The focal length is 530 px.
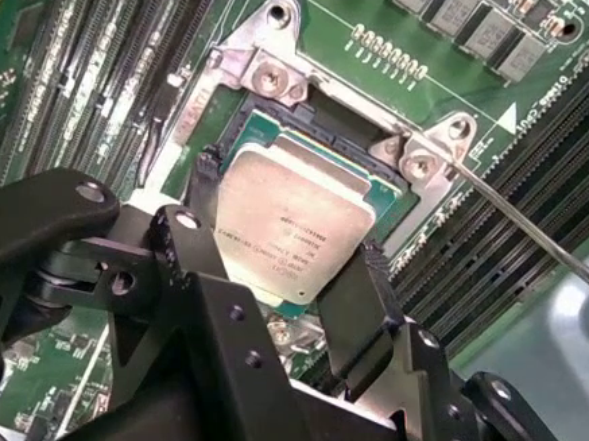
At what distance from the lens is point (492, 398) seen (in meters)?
0.111

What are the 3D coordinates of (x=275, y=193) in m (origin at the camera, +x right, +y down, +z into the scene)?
(-0.005, -0.007, 0.141)

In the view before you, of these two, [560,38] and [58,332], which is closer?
[560,38]

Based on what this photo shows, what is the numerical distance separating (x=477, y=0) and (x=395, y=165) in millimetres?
44

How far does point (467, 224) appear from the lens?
0.523 ft

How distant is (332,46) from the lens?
13.5cm

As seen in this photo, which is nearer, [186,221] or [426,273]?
[186,221]

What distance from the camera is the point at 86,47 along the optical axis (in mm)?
129

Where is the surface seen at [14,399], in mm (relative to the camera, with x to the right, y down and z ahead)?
(-110, 70, 194)

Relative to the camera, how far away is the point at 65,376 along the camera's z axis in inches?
7.45

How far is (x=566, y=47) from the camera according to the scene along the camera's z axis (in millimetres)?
139

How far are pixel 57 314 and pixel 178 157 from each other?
0.061 m

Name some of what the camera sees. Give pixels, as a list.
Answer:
- thin silver wire locking lever [557,254]

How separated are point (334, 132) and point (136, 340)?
7.6 cm

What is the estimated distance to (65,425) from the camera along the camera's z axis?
8.00 inches

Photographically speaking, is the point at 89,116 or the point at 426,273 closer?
the point at 89,116

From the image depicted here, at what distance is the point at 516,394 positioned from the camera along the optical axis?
11.7 cm

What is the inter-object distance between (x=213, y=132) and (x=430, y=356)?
0.256 ft
